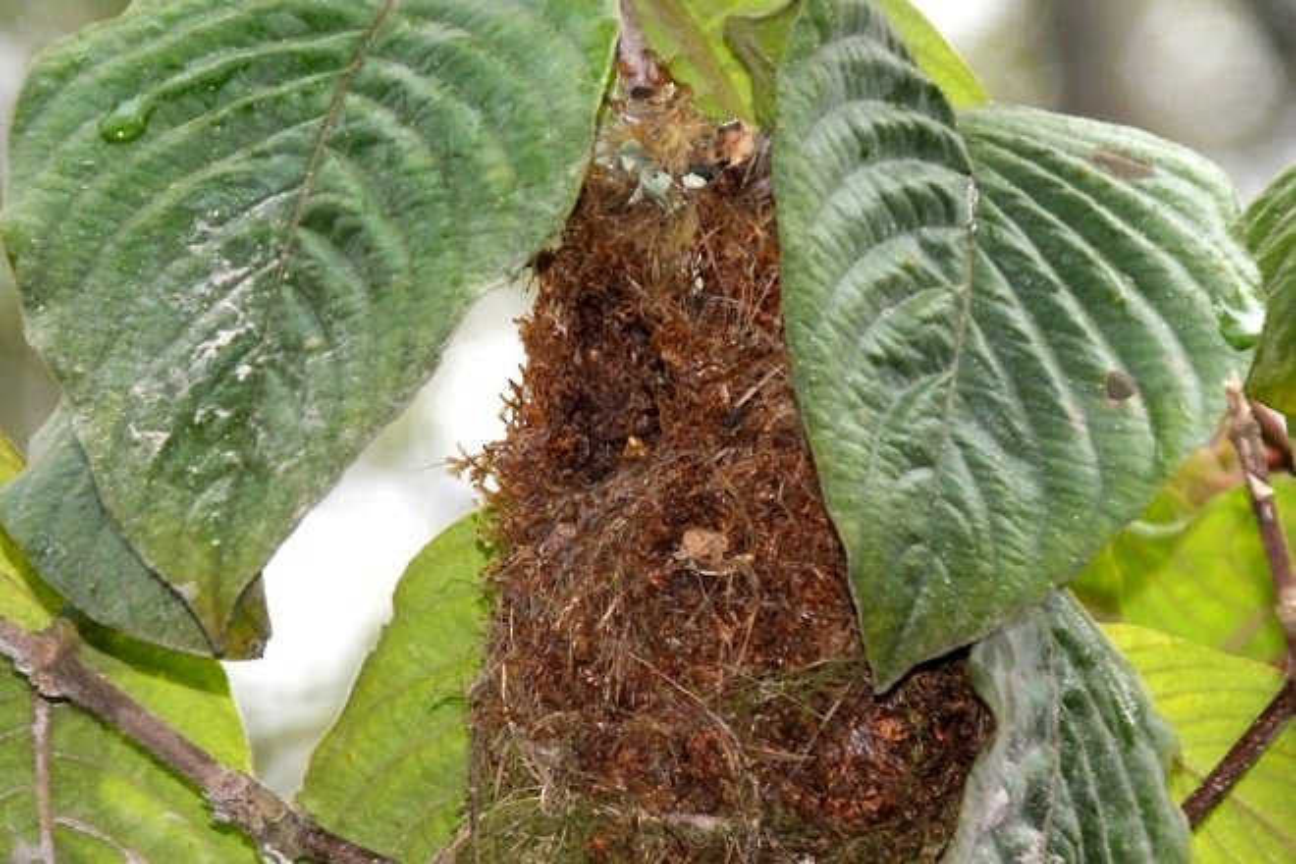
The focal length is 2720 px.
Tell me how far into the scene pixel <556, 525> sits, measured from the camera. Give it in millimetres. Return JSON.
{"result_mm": 461}
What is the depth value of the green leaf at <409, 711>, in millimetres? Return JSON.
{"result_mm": 528}
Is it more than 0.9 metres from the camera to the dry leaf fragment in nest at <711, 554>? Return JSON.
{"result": false}
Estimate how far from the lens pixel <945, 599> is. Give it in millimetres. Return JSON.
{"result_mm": 366}
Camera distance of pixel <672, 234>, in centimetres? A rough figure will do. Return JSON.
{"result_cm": 46}
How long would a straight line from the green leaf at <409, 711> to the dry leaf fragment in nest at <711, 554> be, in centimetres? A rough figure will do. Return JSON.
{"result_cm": 11}
